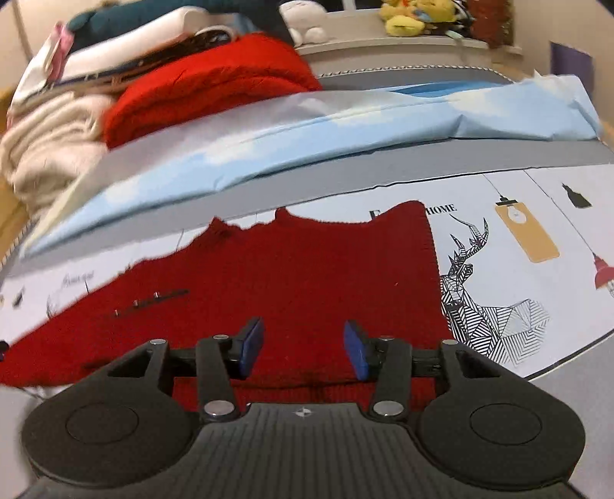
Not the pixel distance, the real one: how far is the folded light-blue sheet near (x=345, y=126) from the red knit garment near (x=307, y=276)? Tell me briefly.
15.2 inches

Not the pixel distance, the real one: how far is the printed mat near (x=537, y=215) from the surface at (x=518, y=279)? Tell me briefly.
5.5 inches

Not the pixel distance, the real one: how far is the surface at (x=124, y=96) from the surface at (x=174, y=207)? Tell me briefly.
15.2 inches

